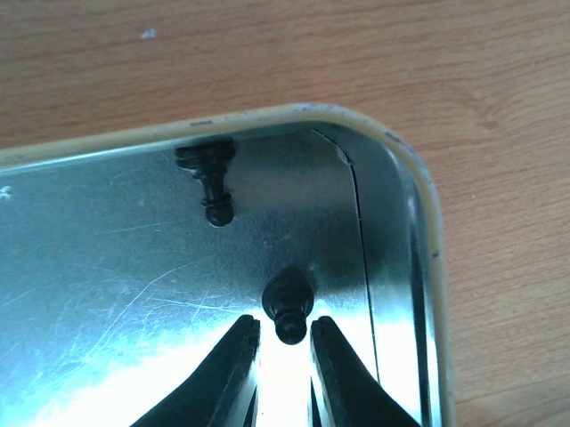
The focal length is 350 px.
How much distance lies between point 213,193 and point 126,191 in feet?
0.09

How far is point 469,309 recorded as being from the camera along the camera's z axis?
4.67 inches

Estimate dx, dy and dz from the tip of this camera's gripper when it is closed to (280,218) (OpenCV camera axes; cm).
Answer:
(-0.3, -3.1, 1.0)

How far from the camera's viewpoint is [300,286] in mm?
106

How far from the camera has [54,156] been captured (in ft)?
0.33

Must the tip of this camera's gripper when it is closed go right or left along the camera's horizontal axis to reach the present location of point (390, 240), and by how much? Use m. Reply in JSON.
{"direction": "right", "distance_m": 0.030}

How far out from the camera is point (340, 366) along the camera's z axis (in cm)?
6.4

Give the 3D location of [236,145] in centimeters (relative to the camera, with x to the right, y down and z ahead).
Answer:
(-1.4, -1.9, 10.1)

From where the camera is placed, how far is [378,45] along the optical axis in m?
0.10

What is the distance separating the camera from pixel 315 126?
0.329 feet

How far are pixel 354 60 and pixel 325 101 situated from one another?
0.01m

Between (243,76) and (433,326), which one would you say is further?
(243,76)

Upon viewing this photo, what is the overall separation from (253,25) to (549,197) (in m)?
0.11

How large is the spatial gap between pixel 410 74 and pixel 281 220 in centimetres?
5.8

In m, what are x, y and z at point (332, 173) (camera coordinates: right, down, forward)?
(0.014, -0.012, 0.104)

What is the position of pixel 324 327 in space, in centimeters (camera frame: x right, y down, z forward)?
(0.9, 2.7, 8.1)

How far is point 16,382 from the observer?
0.11 meters

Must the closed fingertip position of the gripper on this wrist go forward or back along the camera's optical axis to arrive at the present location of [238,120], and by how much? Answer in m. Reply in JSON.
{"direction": "back", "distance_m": 0.046}

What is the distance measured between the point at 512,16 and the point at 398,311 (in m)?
0.09

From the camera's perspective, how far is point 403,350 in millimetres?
110

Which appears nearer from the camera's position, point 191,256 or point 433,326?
point 433,326

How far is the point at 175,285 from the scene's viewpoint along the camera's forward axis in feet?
0.36

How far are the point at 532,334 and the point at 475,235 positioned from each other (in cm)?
4.4

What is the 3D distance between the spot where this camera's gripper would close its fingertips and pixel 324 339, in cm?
2.3

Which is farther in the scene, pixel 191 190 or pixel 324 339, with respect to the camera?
pixel 191 190
